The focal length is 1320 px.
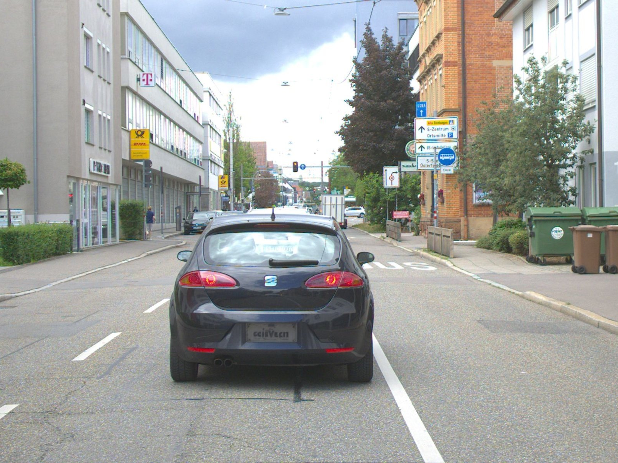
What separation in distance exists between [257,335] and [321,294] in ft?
1.99

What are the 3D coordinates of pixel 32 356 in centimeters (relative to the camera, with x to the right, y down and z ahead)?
(-291, 131, 1397)

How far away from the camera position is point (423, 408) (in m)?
10.1

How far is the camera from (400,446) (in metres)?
8.36

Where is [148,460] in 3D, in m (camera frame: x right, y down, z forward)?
(-0.96, 1.36, 7.93)

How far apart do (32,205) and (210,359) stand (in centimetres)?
3534

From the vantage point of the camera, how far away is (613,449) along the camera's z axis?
27.6ft

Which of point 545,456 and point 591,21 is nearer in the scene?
point 545,456

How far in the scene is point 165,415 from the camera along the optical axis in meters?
9.69

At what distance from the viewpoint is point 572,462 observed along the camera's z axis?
26.5 ft

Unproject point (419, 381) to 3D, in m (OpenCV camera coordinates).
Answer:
(0.96, 1.30, 11.58)

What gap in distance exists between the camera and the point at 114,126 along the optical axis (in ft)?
172

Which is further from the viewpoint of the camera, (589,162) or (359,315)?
(589,162)

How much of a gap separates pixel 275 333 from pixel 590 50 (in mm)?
27932

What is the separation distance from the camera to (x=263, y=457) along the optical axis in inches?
317

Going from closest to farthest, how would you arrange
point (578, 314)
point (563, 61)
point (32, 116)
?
point (578, 314)
point (563, 61)
point (32, 116)

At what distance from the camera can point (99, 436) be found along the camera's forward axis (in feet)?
29.4

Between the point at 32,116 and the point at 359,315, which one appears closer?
the point at 359,315

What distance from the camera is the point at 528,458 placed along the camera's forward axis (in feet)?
26.8

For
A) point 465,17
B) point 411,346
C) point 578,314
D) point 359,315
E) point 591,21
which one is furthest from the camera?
point 465,17

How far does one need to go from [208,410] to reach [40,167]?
118 ft

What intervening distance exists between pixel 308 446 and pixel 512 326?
9302 mm

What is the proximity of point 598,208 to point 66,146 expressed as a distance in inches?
771
